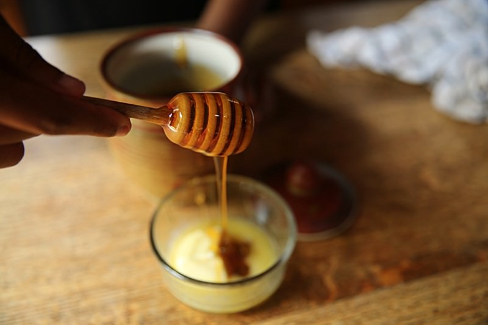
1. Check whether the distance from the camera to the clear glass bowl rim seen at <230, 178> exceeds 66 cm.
no
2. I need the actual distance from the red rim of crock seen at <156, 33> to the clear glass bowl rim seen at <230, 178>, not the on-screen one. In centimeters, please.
11.5
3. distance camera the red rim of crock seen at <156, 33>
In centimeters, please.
51.9
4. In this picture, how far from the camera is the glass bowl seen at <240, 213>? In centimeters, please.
50.9
